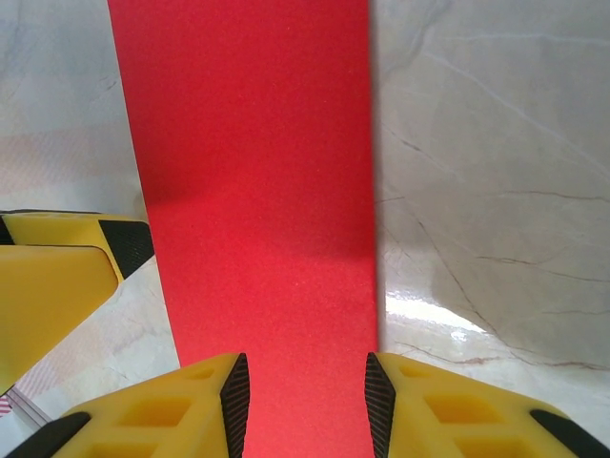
**Question:** Need the left-right offset of the paper at (258,191) wrt the fingertips. Answer in inches.
**Answer:** left by 0.6 inches

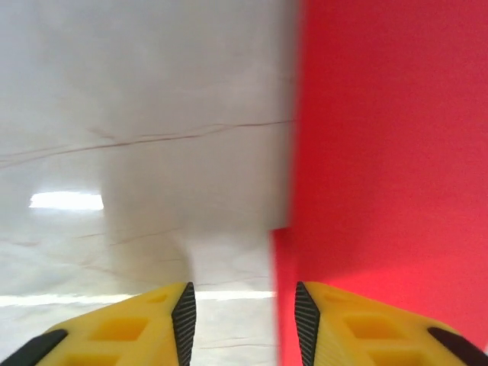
**Question:** Need the left-right offset of the paper at (389,152) wrt the fingertips. Answer in inches.
**Answer:** right by 1.6 inches

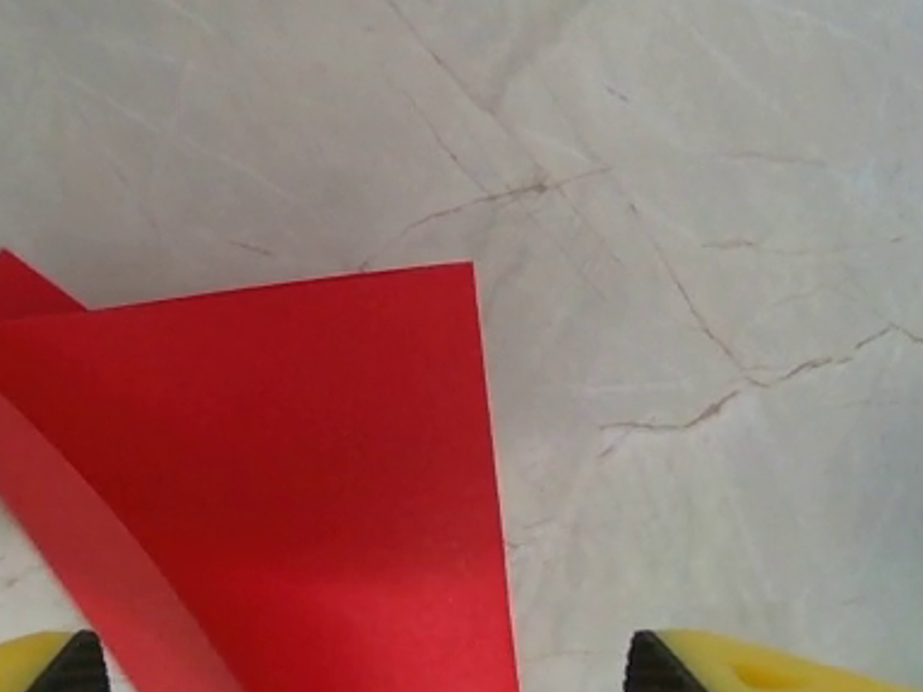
**Question:** Need the left-right offset of the plane at (301,539) wrt the fingertips. Answer in inches.
**Answer:** left by 0.4 inches

